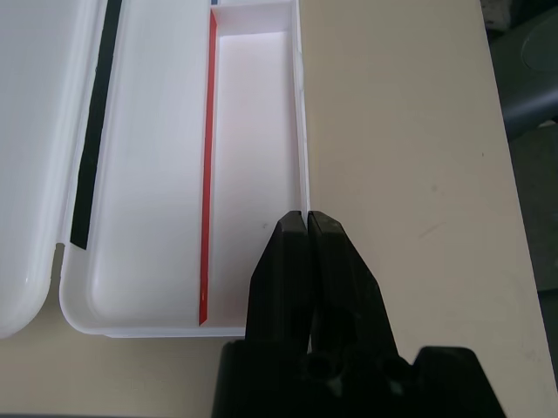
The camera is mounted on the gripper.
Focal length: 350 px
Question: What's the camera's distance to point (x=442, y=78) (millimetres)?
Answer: 146 millimetres

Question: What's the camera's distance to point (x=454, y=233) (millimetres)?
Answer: 128 millimetres

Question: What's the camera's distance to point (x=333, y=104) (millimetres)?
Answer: 149 millimetres

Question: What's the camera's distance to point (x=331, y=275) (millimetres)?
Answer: 85 millimetres

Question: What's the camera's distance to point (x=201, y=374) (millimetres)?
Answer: 121 millimetres

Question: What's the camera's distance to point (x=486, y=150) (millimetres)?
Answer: 135 millimetres

